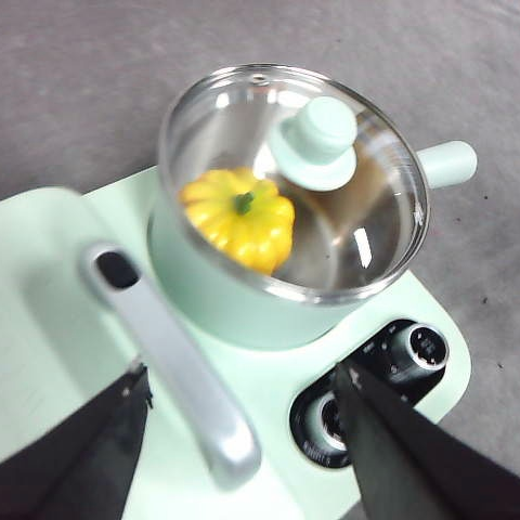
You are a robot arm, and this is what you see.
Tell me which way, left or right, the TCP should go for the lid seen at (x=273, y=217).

right

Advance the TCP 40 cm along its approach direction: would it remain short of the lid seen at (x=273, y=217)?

no

